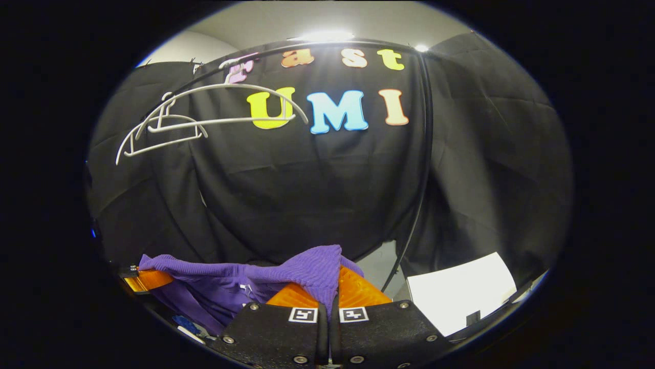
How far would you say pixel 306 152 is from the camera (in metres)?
1.062

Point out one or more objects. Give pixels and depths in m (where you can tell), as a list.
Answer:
- white sheet [460,292]
- sweater [225,279]: 0.156 m

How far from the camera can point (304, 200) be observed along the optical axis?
1.159 m

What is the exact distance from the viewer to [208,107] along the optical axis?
0.853 metres

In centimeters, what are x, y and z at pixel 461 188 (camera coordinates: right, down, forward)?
(80.3, -0.3, 75.1)

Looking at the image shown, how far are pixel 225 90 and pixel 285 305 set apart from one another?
56.13 inches

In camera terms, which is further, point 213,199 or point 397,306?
point 213,199

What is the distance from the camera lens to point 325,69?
2.925ft

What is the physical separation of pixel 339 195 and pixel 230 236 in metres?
1.028

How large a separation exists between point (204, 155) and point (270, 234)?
35.29 inches

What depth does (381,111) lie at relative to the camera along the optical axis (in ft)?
3.353

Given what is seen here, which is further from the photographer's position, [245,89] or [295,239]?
[295,239]

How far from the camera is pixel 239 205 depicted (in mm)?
1122

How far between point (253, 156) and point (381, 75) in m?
1.187

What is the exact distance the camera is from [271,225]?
1216mm

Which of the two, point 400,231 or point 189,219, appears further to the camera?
point 400,231

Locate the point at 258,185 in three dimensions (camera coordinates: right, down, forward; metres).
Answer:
(-0.498, -0.024, 1.089)

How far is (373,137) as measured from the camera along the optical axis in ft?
3.550
